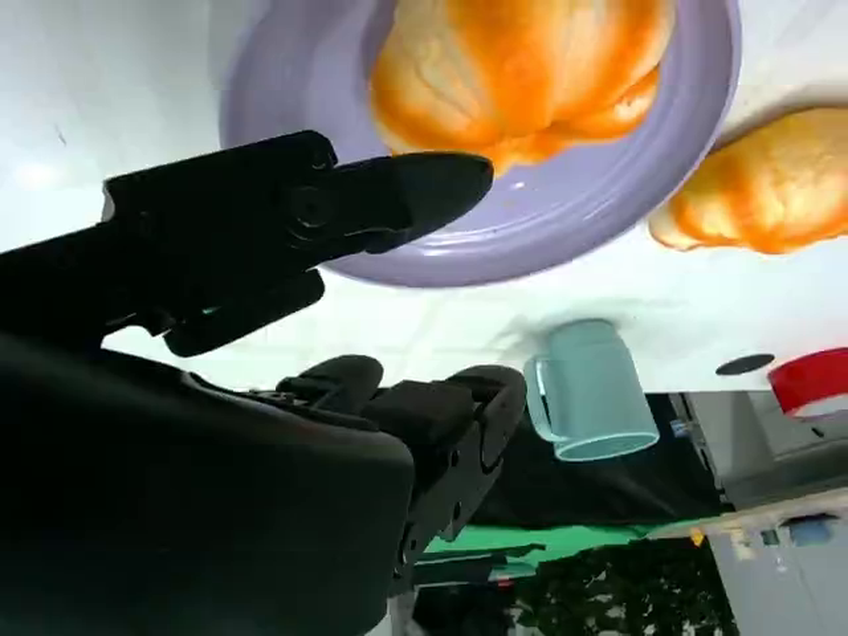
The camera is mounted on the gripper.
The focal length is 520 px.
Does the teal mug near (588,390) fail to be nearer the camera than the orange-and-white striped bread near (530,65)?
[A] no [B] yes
B
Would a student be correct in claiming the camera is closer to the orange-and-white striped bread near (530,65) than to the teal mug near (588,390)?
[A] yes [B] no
A
